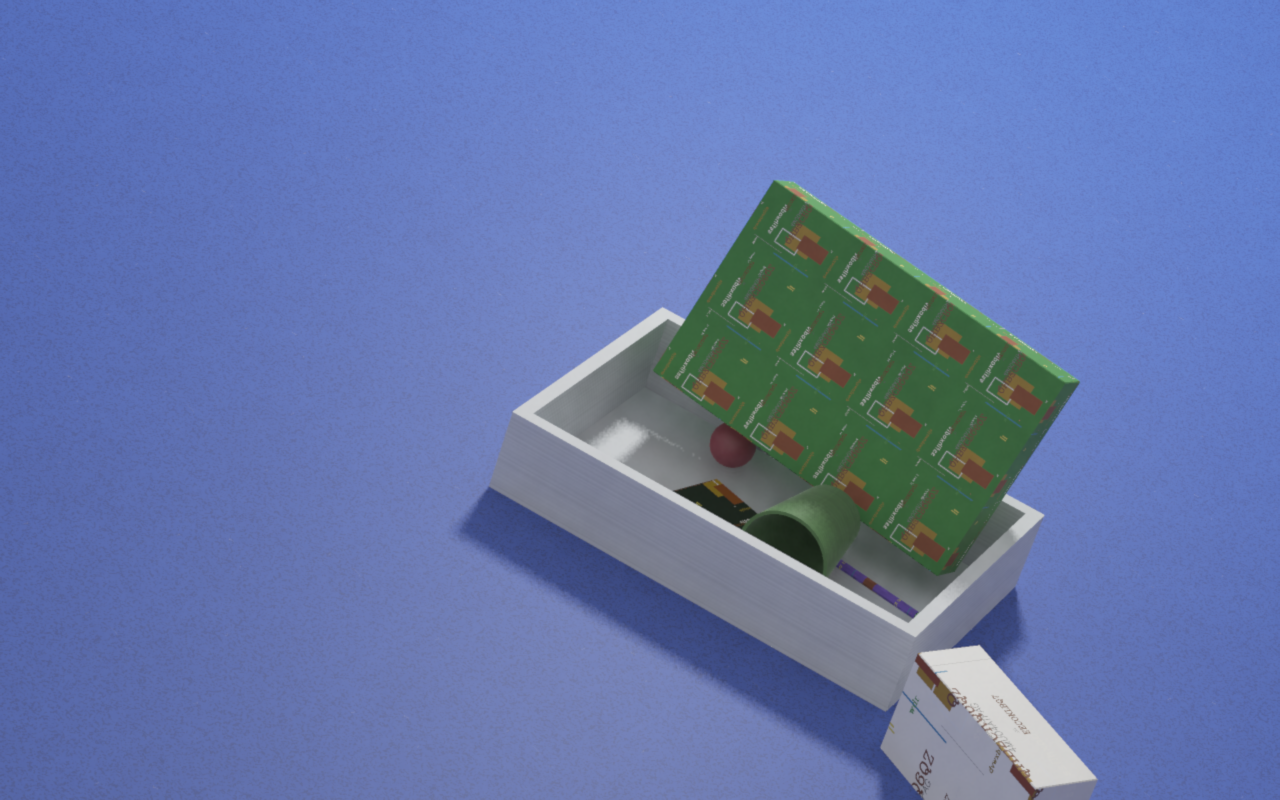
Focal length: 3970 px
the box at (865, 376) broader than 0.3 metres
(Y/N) N
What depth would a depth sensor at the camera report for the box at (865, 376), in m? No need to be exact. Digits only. 3.3
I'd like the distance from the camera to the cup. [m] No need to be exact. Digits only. 3.2
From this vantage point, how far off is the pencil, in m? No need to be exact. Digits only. 3.3
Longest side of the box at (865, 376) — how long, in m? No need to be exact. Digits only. 0.3
